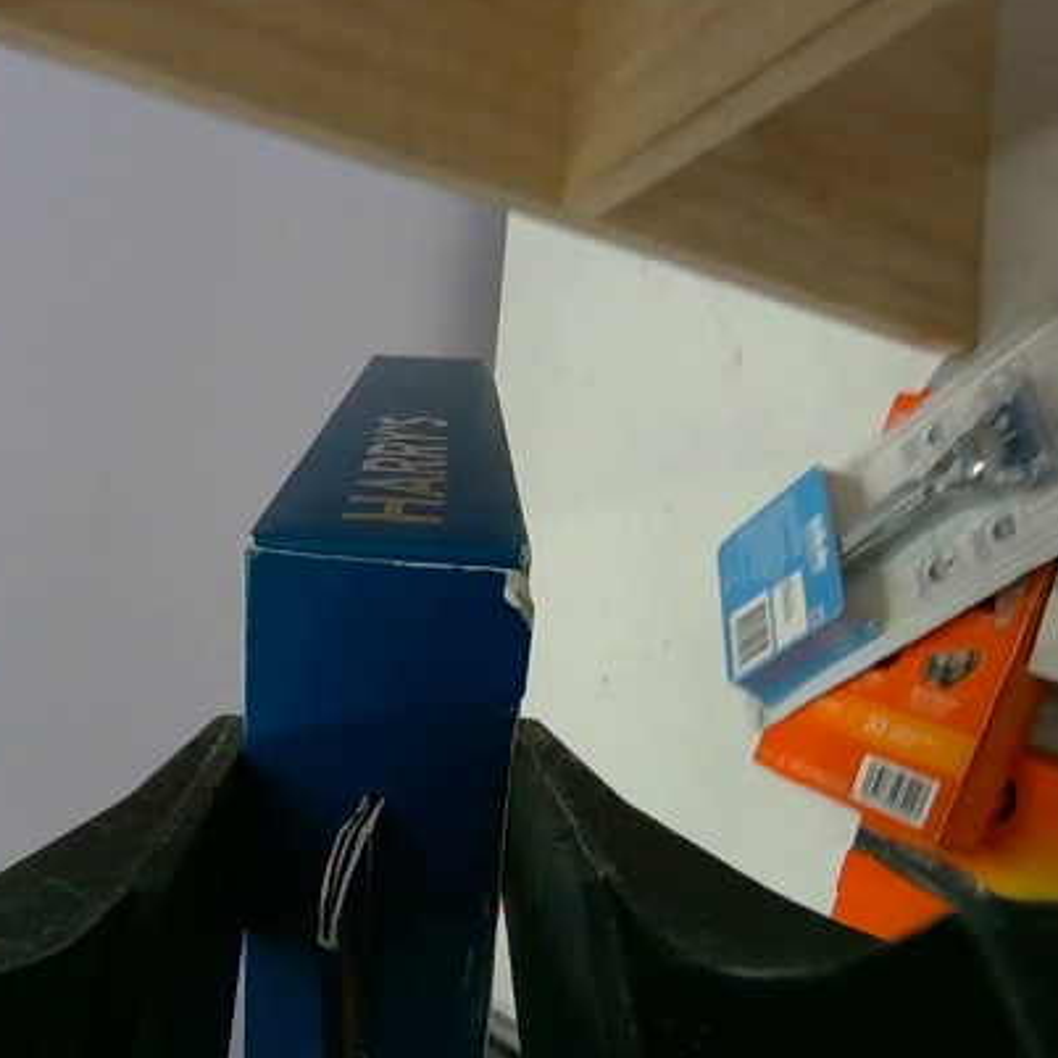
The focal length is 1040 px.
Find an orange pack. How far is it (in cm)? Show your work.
Position in the image: (914, 743)
Edges: (899, 653), (993, 812)
Apparent size = √((993 − 899)² + (812 − 653)²) = 185 px
Real size ≈ 6.6 cm
Depth = focal length × real size ÷ apparent size = 1040 × 6.6 ÷ 185 = 37.1 cm
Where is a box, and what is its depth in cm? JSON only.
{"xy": [388, 604], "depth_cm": 11.9}
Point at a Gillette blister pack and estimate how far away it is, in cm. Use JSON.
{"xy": [1043, 440], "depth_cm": 35.9}
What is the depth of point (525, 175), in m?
0.356
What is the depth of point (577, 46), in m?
0.365
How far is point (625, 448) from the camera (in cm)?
67.4
